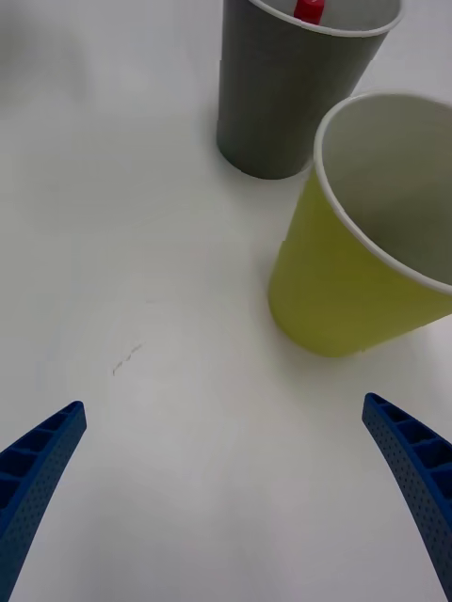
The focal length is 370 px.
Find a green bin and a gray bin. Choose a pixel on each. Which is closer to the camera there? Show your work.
Green bin: pixel (340, 293), depth ≈ 31.1 cm
Gray bin: pixel (273, 103), depth ≈ 43.8 cm
Comparison: 31.1 < 43.8
Answer: green bin
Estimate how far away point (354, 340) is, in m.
0.378
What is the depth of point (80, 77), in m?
0.580
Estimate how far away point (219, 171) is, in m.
0.561
